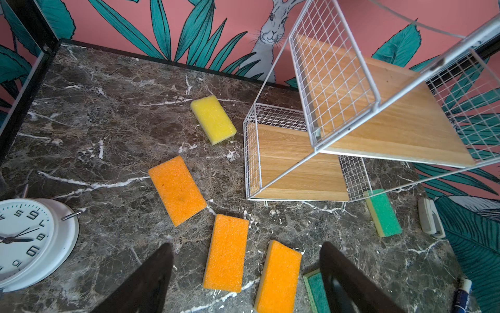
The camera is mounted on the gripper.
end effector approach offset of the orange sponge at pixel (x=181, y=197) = 21 cm
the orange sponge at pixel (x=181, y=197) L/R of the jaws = left
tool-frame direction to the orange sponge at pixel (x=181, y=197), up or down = down
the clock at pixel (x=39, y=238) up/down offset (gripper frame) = 12 cm down
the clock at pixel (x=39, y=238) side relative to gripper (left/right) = left
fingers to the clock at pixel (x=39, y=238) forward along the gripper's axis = 10 cm
